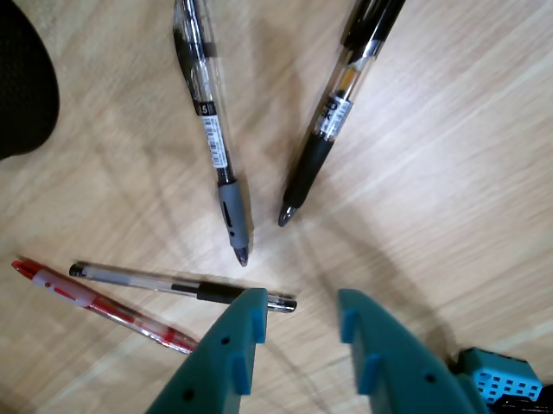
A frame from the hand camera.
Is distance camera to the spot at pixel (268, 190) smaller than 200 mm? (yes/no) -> yes
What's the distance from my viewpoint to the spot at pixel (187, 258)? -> Its depth is about 157 mm.
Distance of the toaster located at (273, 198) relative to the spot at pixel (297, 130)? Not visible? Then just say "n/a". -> n/a
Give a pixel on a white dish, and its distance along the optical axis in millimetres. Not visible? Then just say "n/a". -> n/a
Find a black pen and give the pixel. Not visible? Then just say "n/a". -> (333, 129)
